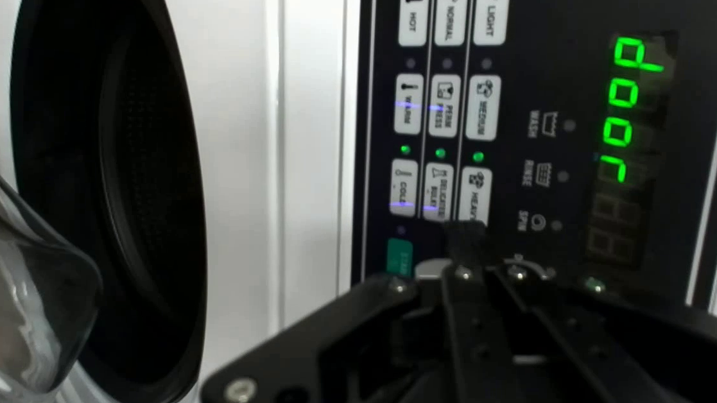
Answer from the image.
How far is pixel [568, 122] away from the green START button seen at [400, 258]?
Straight line: 9.2 centimeters.
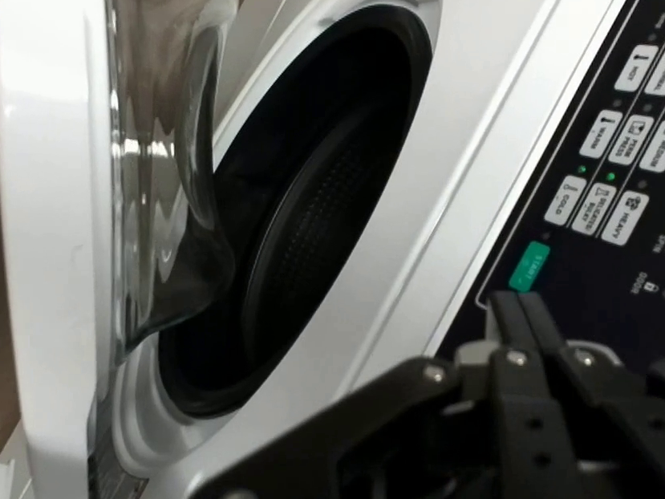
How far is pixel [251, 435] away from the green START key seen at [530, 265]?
Straight line: 20.7 centimeters.
